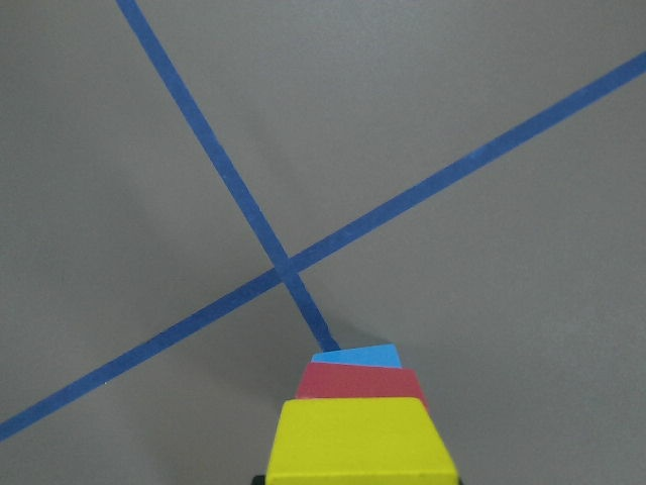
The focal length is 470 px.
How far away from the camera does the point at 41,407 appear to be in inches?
11.44

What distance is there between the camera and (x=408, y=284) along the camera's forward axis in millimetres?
270

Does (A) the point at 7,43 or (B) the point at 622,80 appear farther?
(A) the point at 7,43

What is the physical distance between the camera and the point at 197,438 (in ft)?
0.93

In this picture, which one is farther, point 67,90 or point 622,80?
point 67,90

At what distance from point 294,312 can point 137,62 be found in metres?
0.17

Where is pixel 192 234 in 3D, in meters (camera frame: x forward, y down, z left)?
(0.278, -0.006, 0.078)

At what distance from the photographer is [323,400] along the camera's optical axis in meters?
0.17

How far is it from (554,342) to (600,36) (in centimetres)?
17.1

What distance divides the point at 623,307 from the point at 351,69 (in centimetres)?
20.3

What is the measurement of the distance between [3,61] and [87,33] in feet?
0.18

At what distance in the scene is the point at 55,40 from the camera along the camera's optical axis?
0.28 m

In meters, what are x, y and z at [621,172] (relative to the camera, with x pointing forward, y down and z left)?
(0.259, -0.040, -0.165)

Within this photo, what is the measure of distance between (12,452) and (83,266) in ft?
0.42

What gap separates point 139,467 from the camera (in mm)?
287

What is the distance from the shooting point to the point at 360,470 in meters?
0.12

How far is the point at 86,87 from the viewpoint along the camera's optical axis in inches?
10.98

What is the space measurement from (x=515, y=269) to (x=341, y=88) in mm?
143

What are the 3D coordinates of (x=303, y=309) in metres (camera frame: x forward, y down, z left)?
(0.276, 0.038, 0.012)

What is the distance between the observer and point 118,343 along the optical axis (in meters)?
0.28
